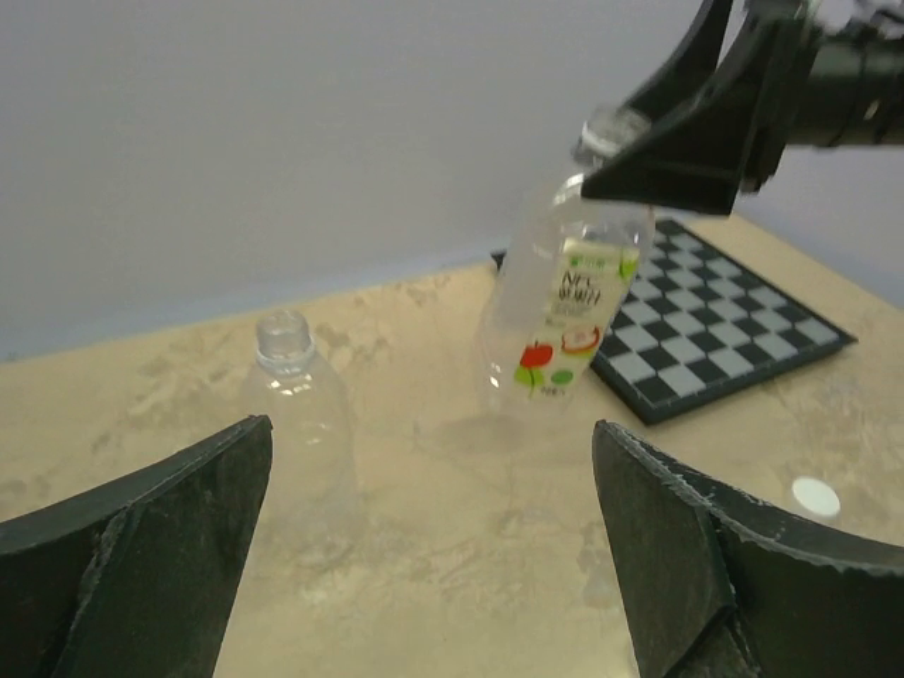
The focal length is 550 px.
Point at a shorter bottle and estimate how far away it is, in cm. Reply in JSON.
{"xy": [312, 507], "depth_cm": 37.5}
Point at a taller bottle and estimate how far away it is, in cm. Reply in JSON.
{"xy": [575, 254], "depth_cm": 33.6}
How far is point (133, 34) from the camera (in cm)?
46.3
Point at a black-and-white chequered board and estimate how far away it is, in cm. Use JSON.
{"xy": [701, 331], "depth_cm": 62.2}
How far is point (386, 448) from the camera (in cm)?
49.4
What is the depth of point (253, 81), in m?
0.52
